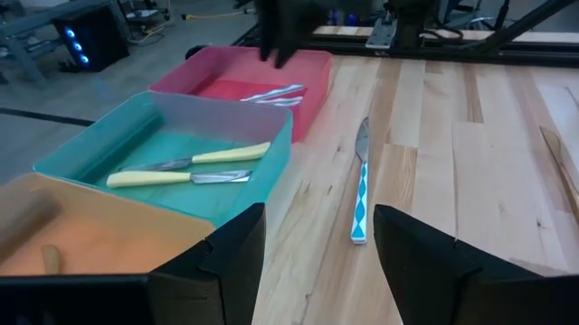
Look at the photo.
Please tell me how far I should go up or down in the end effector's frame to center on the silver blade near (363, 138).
It's 51 millimetres down.
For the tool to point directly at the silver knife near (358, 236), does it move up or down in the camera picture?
Shift down.
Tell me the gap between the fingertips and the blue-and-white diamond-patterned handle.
It's 209 millimetres.
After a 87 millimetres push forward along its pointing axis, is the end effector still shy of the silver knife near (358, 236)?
yes
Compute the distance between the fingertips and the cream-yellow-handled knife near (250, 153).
Approximately 286 millimetres.
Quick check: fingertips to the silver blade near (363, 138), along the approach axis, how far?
The silver blade near (363, 138) is 307 millimetres ahead.
